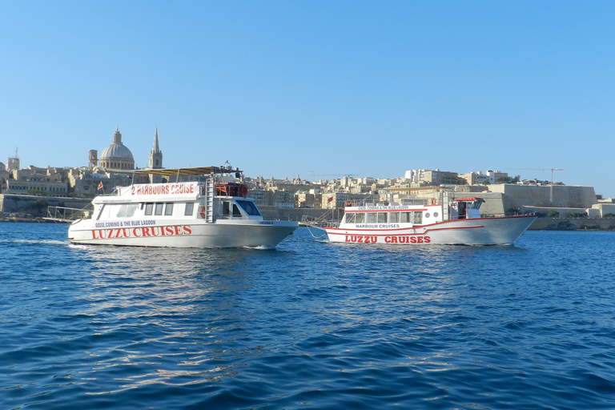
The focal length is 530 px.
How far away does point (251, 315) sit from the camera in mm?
11688

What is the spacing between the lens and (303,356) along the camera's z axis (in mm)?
8719

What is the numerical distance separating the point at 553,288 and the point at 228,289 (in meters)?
11.0

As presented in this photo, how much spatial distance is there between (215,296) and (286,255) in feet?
44.2

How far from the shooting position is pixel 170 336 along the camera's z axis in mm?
9695

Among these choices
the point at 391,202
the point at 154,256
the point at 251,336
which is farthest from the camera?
the point at 391,202

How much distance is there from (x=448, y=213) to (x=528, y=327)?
26627mm

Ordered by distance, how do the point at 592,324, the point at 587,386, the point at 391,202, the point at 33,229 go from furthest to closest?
the point at 33,229 → the point at 391,202 → the point at 592,324 → the point at 587,386

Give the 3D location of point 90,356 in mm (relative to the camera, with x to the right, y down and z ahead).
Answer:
(-3494, 2439, 8516)

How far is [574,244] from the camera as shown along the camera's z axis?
5719cm

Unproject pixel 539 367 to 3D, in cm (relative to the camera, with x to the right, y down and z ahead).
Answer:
(374, 262, 855)

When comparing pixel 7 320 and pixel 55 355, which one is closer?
pixel 55 355

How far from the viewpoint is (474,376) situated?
794 cm

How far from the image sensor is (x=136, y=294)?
14203mm

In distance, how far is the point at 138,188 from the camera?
30.4 m

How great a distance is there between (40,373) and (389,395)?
4.99 metres

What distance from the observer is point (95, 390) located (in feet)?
22.9

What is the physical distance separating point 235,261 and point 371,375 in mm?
15106

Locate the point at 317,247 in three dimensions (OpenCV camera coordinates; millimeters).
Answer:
(748, 3142, 39594)

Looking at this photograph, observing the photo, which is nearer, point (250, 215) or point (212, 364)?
point (212, 364)

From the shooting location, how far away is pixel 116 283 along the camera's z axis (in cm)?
1630

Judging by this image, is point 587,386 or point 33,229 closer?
point 587,386

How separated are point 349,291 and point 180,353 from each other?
26.8ft
